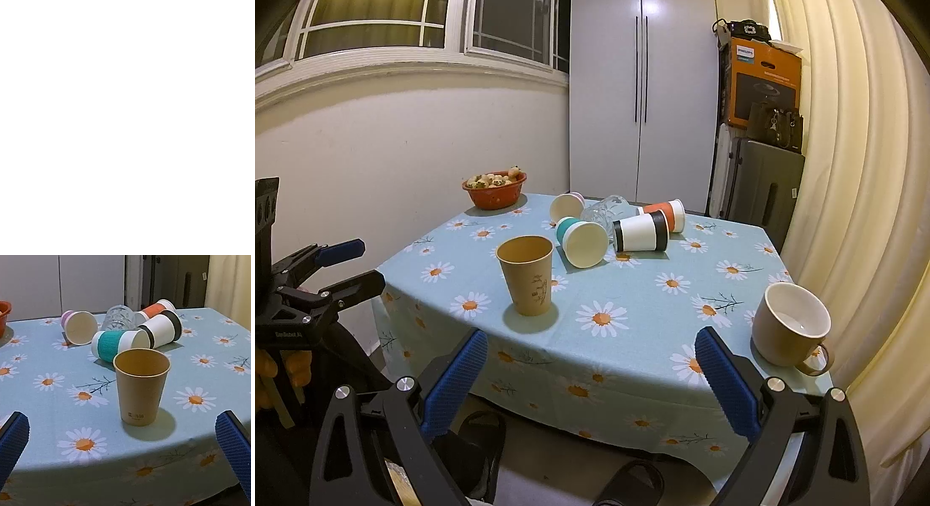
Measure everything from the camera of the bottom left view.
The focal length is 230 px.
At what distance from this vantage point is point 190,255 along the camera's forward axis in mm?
1218

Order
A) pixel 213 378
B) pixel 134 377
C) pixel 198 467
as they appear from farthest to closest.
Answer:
pixel 213 378, pixel 198 467, pixel 134 377

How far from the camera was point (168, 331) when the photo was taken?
0.480 meters

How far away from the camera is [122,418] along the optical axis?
0.320 m

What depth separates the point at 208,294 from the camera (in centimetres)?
136.5

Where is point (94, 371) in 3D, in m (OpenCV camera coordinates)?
(-0.056, -0.016, 0.425)

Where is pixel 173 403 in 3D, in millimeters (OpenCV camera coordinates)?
(74, 35, 354)

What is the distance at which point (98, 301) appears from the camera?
1753 mm

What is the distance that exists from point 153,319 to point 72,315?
0.172m

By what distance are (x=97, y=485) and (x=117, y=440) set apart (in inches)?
2.78

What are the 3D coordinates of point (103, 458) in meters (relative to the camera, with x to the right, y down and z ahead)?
(-0.025, 0.094, 0.267)

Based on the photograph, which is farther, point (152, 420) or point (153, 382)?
point (152, 420)

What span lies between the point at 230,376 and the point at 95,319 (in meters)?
0.307

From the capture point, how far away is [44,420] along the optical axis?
0.313 meters

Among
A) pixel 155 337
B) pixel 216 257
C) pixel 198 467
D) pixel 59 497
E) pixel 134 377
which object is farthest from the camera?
pixel 216 257

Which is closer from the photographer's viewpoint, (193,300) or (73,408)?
(73,408)

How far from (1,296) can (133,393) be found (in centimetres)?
167.5

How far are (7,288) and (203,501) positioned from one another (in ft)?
5.758

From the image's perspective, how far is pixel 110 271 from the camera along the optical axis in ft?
5.396

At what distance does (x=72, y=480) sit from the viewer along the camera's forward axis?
0.269m

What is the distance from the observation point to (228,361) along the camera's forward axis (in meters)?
0.463

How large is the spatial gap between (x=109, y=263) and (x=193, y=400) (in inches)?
61.43

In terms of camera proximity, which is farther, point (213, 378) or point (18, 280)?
point (18, 280)
